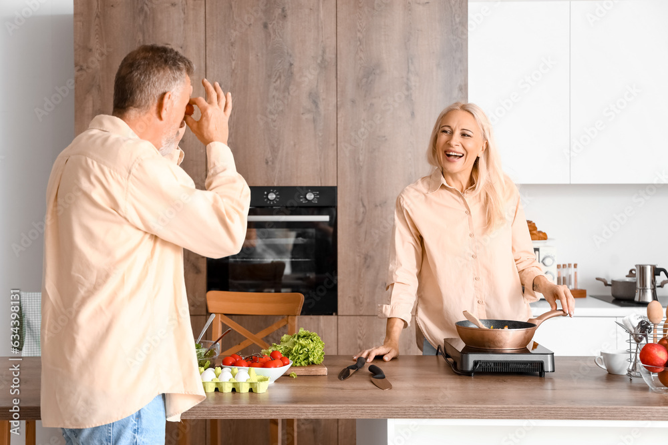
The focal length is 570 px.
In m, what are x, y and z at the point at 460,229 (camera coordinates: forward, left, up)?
(2.05, -0.45, -0.02)

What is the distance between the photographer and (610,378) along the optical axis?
5.26 ft

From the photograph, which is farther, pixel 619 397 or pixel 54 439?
pixel 54 439

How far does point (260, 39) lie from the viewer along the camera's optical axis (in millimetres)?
2977

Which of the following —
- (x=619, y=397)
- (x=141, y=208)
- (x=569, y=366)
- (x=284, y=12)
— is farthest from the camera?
(x=284, y=12)

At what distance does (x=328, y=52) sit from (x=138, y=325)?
7.18ft

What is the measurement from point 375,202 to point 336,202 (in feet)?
0.67

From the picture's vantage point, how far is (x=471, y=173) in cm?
216

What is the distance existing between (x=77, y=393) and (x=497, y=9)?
3.04 m

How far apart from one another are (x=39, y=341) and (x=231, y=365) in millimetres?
1433

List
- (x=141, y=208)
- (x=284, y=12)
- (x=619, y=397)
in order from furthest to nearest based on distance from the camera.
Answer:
(x=284, y=12) → (x=619, y=397) → (x=141, y=208)

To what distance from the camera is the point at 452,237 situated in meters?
2.04

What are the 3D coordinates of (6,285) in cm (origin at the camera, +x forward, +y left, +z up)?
(346, 198, -38)

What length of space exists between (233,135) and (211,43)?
0.49 metres

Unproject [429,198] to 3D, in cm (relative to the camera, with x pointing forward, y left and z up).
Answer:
(209, -35, 9)

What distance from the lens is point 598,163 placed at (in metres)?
3.29

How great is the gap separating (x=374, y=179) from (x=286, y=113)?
1.87 ft

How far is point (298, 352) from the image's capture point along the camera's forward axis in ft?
5.55

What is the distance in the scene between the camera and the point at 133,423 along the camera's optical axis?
111 cm

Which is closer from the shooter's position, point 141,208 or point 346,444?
point 141,208

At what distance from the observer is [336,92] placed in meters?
2.97

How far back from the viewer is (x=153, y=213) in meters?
1.10

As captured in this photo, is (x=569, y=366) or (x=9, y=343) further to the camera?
(x=9, y=343)
